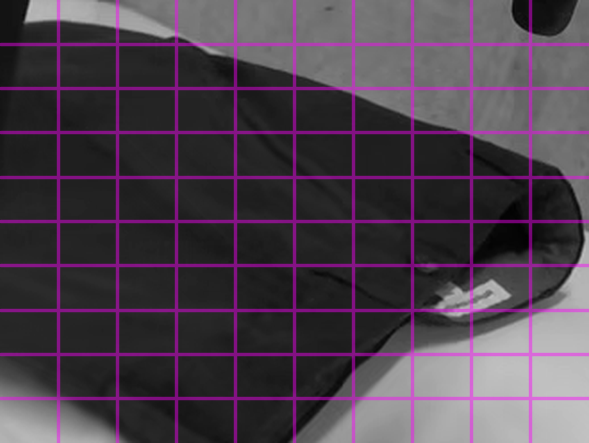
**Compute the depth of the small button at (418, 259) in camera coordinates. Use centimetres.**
40

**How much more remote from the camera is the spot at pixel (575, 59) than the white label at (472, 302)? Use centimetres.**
21

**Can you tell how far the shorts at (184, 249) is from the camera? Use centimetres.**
37

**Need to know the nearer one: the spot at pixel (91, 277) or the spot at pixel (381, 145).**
spot at pixel (91, 277)

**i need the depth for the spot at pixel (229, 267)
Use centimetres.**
37

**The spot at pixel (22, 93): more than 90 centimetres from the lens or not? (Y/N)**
N

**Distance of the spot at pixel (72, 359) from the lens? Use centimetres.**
30

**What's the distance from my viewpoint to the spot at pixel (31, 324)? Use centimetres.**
31

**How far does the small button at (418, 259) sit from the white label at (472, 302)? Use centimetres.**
5

